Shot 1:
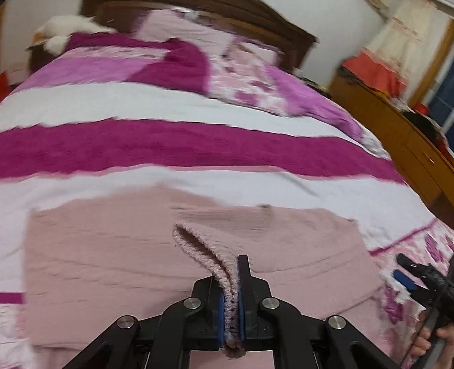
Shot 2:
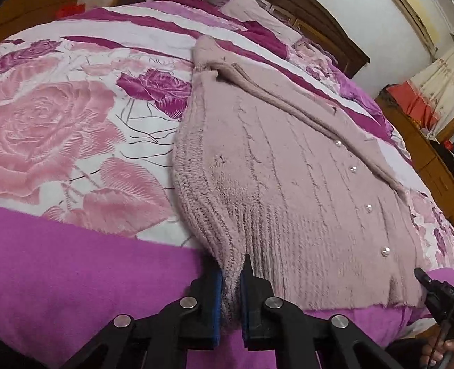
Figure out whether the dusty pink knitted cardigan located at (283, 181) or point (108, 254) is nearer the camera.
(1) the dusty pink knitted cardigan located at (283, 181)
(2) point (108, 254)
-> (2)
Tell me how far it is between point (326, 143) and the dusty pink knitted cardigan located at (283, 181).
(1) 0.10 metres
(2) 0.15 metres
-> (2)
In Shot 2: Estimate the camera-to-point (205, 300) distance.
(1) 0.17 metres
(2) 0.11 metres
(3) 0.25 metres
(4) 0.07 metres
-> (4)
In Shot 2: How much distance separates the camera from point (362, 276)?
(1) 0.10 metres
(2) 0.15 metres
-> (2)
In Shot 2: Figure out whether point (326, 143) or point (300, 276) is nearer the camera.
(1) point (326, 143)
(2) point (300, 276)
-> (2)
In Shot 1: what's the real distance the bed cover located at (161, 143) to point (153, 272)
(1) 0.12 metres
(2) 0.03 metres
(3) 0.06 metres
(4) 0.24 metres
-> (4)
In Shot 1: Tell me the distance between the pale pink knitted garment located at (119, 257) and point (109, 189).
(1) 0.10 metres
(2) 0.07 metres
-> (1)
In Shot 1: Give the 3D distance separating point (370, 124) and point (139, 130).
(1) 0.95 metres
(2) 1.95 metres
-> (2)
